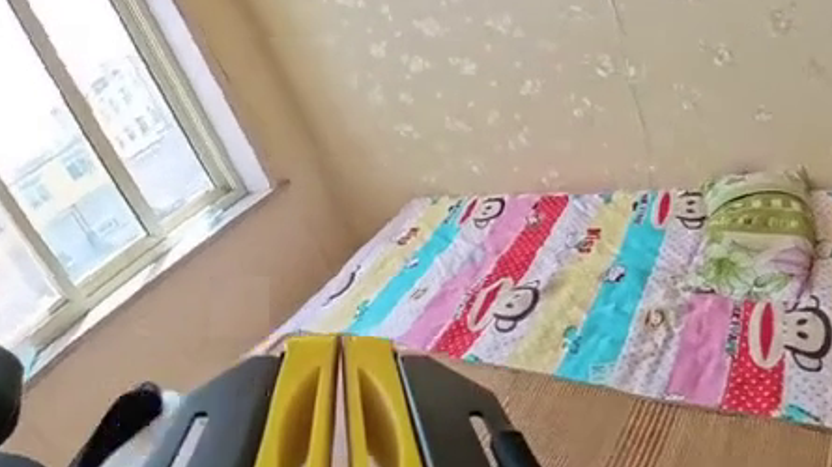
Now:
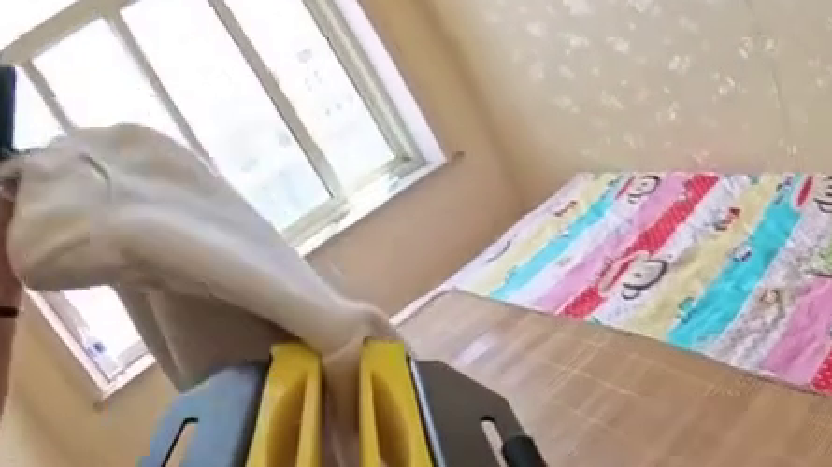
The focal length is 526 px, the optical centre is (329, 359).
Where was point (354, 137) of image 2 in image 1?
[157, 163]
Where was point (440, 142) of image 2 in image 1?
[265, 171]
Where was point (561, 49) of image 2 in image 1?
[401, 73]
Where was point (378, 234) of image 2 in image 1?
[197, 274]
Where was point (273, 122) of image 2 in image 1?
[78, 150]
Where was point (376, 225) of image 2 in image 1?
[196, 264]
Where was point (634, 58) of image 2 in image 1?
[481, 80]
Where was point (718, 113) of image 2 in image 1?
[570, 134]
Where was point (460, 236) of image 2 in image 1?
[289, 271]
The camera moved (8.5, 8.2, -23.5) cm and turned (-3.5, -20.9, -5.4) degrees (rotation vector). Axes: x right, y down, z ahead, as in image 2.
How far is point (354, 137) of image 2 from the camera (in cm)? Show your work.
Same point in image 1: (157, 163)
Lens distortion: too large to triangulate
Depth by eye: about 268.0 cm
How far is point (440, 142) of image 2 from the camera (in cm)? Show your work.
Same point in image 1: (265, 171)
Lens distortion: too large to triangulate
Depth by eye: about 253.1 cm
